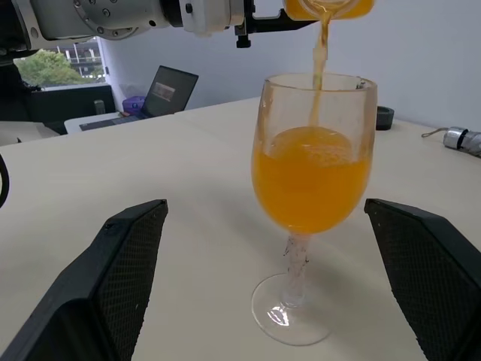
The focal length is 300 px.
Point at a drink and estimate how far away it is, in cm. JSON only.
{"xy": [310, 180], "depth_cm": 16.5}
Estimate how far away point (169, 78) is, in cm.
112.5
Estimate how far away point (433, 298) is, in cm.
6.9
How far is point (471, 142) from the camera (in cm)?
47.9
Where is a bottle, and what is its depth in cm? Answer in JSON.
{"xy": [296, 11], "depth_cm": 18.3}
